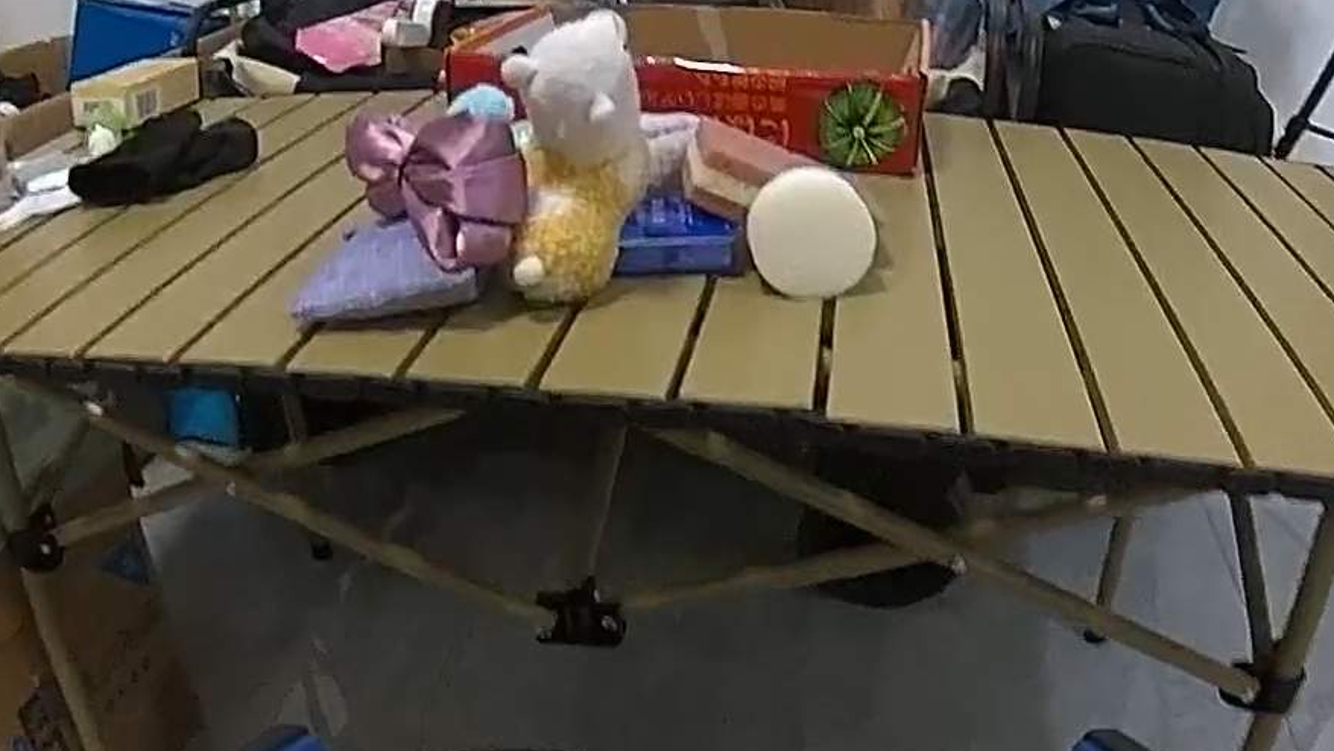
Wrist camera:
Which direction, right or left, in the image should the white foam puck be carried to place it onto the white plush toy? left
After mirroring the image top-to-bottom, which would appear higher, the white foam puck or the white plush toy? the white foam puck
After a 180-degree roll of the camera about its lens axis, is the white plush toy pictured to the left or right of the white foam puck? right
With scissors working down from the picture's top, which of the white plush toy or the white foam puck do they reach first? the white plush toy
